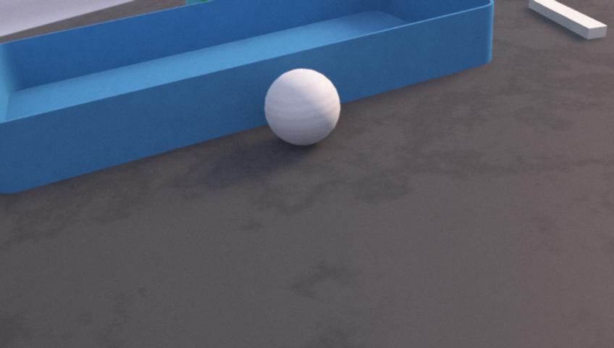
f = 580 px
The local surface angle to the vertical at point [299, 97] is 39 deg.
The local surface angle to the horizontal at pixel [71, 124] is 90 deg.
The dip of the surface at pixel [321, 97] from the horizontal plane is 61 deg.
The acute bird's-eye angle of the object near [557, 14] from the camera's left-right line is 84 deg.
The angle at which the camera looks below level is 30 deg.
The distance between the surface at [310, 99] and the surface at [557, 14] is 0.26 m.
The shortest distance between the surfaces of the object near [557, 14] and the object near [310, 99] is 0.21 m.
